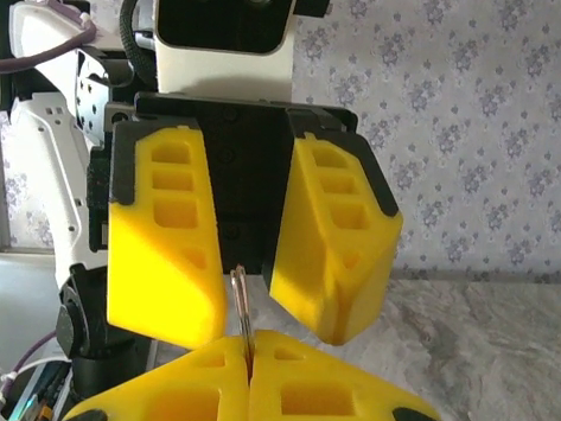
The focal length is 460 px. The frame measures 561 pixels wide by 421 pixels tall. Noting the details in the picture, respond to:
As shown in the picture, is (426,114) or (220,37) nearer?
(220,37)

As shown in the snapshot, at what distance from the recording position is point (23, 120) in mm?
421

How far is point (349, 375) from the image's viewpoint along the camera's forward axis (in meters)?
0.076

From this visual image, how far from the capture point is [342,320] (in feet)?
0.351

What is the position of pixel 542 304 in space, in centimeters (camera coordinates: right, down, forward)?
(39.9, 14.2, 74.6)

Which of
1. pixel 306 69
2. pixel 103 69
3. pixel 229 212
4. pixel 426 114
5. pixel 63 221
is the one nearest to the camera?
pixel 229 212

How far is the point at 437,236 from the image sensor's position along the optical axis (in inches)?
32.48

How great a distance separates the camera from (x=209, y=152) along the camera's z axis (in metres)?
0.161

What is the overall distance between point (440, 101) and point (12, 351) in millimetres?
683

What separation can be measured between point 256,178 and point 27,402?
0.428 metres

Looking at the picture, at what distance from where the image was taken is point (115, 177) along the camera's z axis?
11.3 cm

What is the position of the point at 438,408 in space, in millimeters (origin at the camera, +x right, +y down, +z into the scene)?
(167, 210, 517)

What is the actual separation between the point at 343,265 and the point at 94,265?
358mm

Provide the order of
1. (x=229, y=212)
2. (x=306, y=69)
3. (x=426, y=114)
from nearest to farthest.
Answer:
1. (x=229, y=212)
2. (x=306, y=69)
3. (x=426, y=114)

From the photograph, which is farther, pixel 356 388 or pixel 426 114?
pixel 426 114

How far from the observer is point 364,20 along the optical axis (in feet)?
2.200

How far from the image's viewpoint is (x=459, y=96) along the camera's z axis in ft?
2.404

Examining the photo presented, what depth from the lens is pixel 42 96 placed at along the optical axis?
427 mm

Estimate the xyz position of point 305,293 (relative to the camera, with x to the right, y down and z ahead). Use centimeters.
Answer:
(0.7, 2.2, 12.8)

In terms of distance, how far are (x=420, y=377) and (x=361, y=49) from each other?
453 millimetres

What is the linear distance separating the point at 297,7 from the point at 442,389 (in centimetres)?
50.8

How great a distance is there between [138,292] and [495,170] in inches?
31.08

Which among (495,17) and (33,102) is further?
(495,17)
